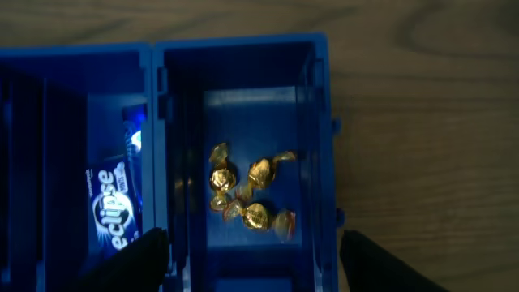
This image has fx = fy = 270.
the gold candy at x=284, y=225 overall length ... 0.026 m
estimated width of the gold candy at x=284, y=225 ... 0.018 m
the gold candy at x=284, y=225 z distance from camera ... 0.221 m
